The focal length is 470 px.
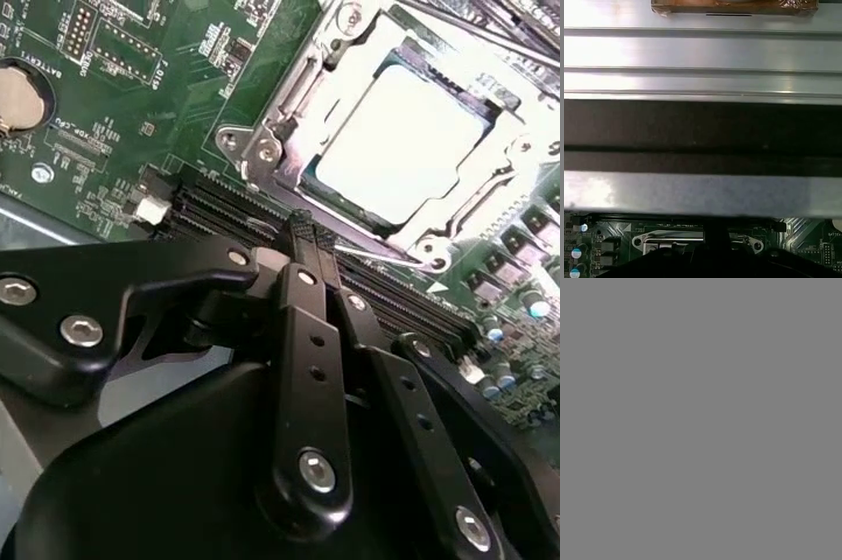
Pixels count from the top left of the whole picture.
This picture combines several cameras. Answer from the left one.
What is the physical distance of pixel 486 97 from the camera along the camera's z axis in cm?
14.3

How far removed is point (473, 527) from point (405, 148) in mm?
114

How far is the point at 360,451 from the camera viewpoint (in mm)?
81

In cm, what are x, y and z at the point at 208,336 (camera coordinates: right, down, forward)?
(-1.7, 1.3, 10.8)

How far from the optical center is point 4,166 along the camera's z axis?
163 millimetres

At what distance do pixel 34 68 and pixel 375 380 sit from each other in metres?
0.139

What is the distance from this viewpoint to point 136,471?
0.193 feet

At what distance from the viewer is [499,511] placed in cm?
8.8

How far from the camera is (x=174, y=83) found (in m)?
0.146

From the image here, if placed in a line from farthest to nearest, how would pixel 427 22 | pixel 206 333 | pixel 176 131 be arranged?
1. pixel 176 131
2. pixel 427 22
3. pixel 206 333

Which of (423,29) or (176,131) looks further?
(176,131)

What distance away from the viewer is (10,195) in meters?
0.170

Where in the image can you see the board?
[128,105]

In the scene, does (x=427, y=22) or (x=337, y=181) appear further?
(x=337, y=181)

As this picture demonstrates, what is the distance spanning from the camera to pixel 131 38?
0.138 metres

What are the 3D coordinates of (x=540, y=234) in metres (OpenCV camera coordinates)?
(0.094, -0.017, 0.168)

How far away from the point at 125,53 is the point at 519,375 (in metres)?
0.216

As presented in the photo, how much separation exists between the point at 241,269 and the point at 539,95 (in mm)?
111
